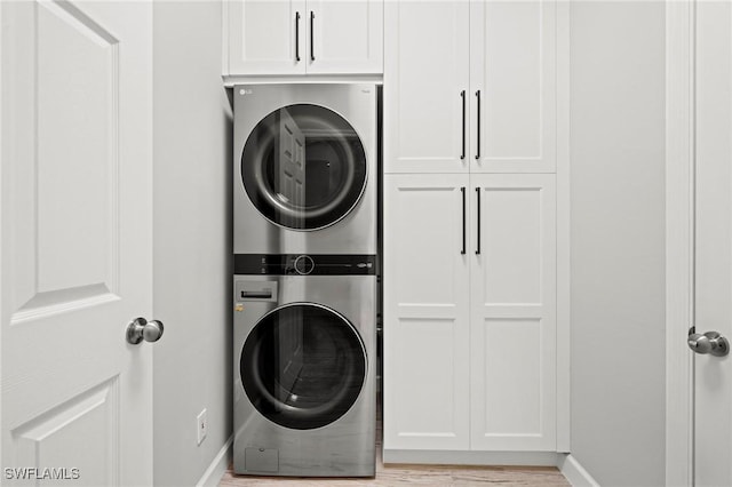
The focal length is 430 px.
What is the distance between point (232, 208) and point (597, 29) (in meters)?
1.70

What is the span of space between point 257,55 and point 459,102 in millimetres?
923

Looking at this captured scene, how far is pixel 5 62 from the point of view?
0.66 meters

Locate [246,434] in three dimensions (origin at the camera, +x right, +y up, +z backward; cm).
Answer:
(-52, -84, -190)

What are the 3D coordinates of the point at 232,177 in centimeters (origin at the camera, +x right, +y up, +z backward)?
(-62, 31, -202)

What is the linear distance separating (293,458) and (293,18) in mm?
1940

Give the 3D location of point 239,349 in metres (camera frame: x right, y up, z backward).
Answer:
(-0.55, -0.46, -1.90)

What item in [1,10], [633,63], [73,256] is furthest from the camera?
[633,63]

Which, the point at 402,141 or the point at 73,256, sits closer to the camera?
the point at 73,256

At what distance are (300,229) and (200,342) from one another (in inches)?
23.7

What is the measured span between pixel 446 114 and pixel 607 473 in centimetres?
155

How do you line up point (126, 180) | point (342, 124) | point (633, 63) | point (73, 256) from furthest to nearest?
point (342, 124)
point (633, 63)
point (126, 180)
point (73, 256)

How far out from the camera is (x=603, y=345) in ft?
5.36

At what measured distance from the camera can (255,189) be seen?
74.5 inches

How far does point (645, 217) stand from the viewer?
4.56 ft

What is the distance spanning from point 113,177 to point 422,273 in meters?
1.30

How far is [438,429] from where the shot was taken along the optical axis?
1920 millimetres

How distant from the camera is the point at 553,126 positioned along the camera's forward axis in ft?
6.29

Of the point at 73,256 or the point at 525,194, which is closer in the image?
the point at 73,256

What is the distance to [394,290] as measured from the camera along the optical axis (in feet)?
6.32

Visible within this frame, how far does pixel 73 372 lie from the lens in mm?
802

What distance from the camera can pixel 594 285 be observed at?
5.59ft

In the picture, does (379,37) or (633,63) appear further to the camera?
(379,37)
